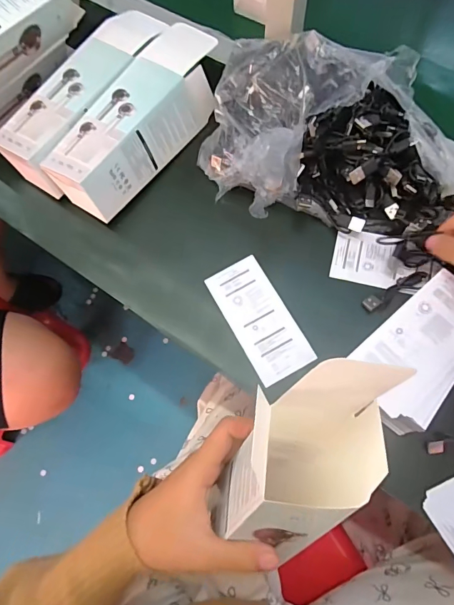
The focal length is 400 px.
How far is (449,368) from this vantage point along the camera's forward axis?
0.320 meters

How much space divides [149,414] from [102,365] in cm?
19.3

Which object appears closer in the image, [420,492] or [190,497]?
[190,497]

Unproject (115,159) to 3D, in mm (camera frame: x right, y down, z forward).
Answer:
(-108, -138, 389)

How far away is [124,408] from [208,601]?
0.749 m

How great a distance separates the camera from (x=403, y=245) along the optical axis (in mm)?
377

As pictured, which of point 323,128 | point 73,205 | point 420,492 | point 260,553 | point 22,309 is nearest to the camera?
point 260,553

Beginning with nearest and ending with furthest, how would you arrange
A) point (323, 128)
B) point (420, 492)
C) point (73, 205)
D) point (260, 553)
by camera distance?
point (260, 553), point (420, 492), point (323, 128), point (73, 205)

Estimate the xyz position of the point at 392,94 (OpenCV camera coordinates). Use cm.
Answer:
(15.3, -19.3, 37.4)

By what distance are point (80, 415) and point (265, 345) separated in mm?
892

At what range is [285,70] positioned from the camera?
0.371 m

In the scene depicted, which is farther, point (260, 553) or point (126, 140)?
point (126, 140)

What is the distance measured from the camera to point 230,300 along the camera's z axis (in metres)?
0.392

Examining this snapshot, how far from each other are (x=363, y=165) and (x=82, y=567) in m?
0.396

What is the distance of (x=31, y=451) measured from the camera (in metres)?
1.064

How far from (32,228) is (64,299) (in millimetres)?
787

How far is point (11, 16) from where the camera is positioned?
385 millimetres

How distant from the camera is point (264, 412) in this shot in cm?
22.8

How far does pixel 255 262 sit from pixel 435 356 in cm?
18.0

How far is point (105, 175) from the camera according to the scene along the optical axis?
0.387 meters

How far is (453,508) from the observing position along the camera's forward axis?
1.066 feet

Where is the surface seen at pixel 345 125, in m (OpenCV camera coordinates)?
(0.111, -0.166, 0.379)
